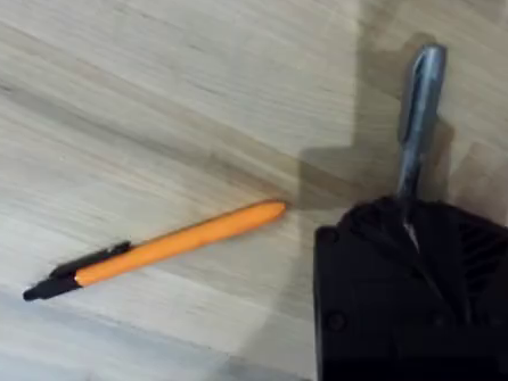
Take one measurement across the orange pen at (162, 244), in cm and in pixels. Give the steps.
Physical size ≈ 14.4 cm
Edge pixels: (27, 290), (285, 203)
Apparent size = √((285 - 27)² + (290 - 203)²) = 272 px
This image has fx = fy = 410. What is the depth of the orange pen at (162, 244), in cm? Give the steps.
Depth = focal length · physical size / apparent size = 410 · 14.4 / 272 = 21.7 cm
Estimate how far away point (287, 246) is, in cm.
21.7
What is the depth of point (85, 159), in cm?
18.9
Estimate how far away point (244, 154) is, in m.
0.191
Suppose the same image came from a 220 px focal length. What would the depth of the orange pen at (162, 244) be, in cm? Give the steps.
Depth = focal length · physical size / apparent size = 220 · 14.4 / 272 = 11.6 cm
